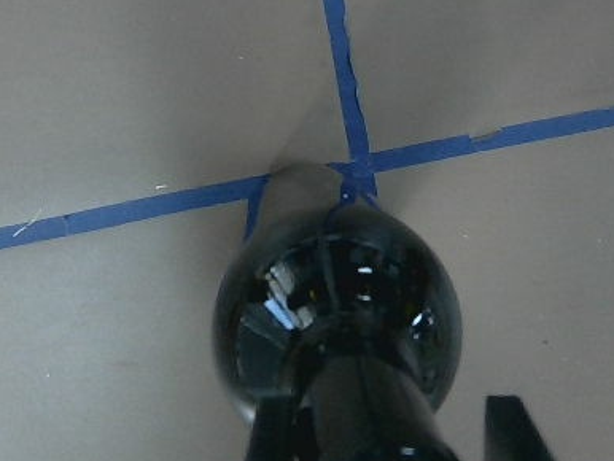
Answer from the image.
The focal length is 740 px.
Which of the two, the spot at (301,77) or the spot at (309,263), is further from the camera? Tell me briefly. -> The spot at (301,77), by depth.
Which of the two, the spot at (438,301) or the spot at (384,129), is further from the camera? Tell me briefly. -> The spot at (384,129), by depth.
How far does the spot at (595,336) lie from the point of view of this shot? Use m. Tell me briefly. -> Looks like 0.378 meters.
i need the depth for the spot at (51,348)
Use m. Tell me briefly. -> It's 0.366 meters away.
